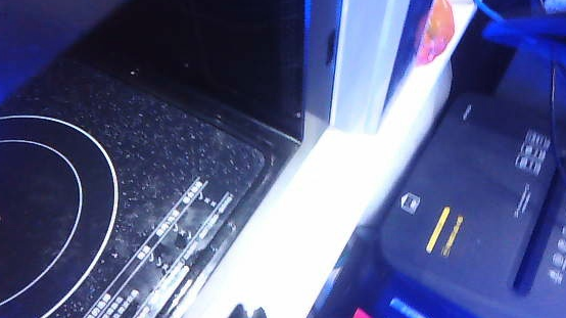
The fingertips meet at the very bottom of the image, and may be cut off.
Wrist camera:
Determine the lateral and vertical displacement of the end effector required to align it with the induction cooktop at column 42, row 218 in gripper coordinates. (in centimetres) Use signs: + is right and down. [-13.8, +9.7]
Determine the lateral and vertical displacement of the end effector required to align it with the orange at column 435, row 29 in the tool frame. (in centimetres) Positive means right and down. [+12.5, +3.9]
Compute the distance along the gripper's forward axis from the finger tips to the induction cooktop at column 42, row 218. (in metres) 0.144
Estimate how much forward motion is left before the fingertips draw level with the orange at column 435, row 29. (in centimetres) 32.0
